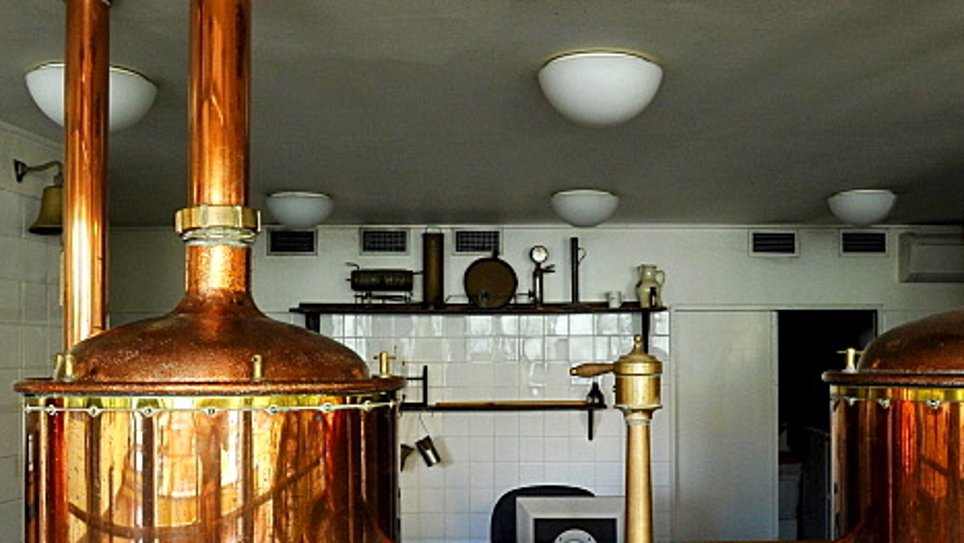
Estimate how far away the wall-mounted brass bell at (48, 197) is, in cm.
384.0
